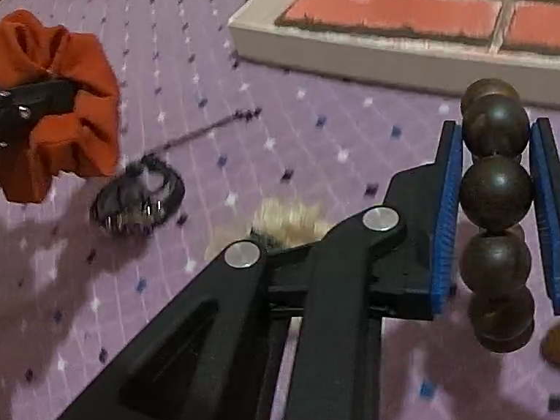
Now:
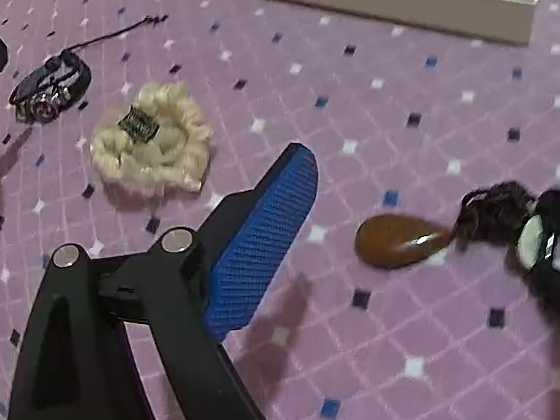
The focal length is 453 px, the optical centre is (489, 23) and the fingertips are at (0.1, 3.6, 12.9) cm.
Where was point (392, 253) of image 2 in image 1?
out of view
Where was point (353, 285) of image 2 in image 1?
[546, 392]
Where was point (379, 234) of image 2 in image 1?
out of view
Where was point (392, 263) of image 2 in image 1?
out of view
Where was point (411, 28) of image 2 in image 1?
[538, 108]
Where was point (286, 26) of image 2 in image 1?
[404, 117]
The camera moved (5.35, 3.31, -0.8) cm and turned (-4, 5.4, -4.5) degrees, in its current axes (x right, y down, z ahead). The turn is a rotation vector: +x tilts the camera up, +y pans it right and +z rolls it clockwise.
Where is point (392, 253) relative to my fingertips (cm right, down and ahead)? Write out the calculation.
Match in image 1: out of view, so can't triangulate
Estimated depth: about 16.2 cm
Right of the camera: about -3.9 cm
Down from the camera: about 9.2 cm
Offset = (right, down, depth) - fingertips = (-3.9, 9.2, 16.2) - (0.1, 3.6, 12.9) = (-4.0, 5.6, 3.3) cm
Between the fingers? no
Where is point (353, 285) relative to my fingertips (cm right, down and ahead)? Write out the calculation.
Match in image 1: (546, 392)
Lens distortion: too large to triangulate
Estimated depth: about 15.4 cm
Right of the camera: about -5.5 cm
Down from the camera: about 10.5 cm
Offset = (right, down, depth) - fingertips = (-5.5, 10.5, 15.4) - (0.1, 3.6, 12.9) = (-5.6, 6.9, 2.5) cm
Between the fingers? no
